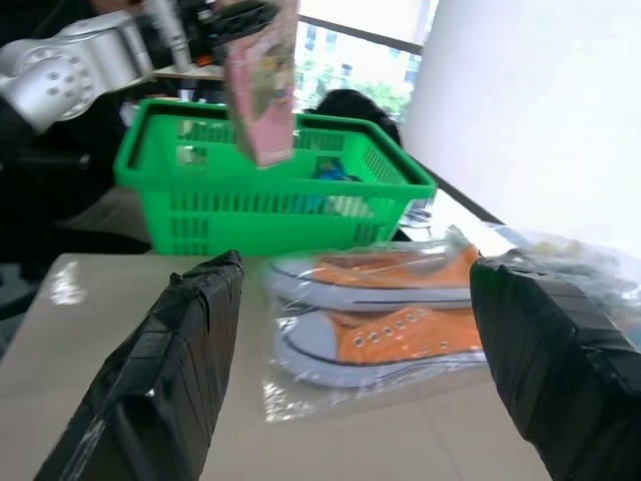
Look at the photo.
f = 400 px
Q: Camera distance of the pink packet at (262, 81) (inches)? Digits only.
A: 15.4
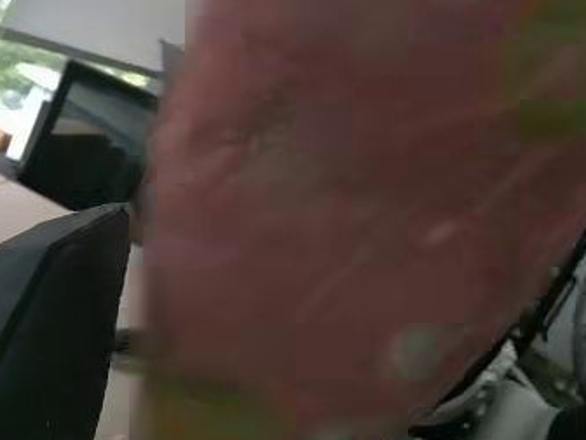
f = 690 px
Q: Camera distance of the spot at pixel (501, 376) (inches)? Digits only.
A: 14.4
